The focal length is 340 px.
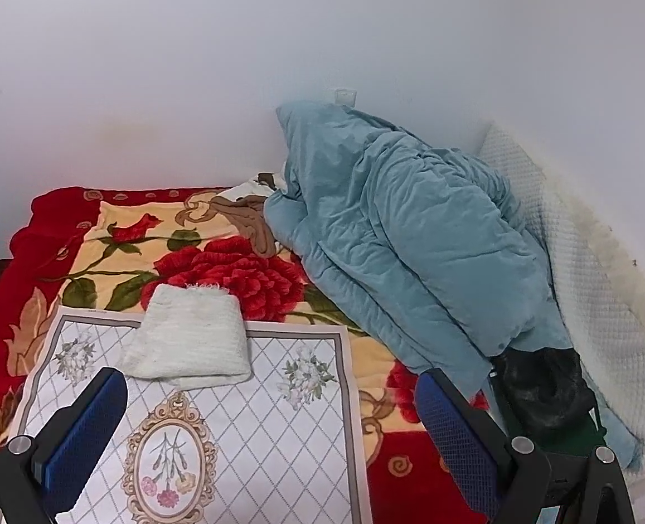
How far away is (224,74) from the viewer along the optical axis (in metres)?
1.146

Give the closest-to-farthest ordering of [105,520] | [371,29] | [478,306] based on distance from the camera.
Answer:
[105,520], [478,306], [371,29]

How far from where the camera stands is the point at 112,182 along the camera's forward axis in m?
1.290

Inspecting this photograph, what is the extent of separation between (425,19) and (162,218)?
4.379ft

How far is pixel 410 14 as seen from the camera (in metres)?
1.107

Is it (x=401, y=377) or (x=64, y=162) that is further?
(x=64, y=162)

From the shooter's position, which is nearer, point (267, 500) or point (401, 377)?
point (267, 500)

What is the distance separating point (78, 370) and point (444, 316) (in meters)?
0.945

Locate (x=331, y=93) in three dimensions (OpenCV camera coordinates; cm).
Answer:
(5.4, -68.3, 129.1)

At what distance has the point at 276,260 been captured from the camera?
3.585 feet

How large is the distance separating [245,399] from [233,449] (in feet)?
0.396

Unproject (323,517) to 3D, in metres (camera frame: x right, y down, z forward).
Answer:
(0.020, 0.482, 0.526)

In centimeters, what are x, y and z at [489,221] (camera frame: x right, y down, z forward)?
(44.4, -10.6, 83.0)

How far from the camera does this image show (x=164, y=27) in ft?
3.135

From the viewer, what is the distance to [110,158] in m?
1.222

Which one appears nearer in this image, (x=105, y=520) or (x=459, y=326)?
(x=105, y=520)

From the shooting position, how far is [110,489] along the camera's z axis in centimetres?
45.8

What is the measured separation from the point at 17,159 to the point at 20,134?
130mm

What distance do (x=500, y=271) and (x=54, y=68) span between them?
1687mm

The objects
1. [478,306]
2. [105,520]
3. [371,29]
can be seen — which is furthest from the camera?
[371,29]

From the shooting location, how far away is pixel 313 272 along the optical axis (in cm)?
101.4

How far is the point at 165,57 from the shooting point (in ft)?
3.394

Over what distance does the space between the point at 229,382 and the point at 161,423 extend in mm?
180
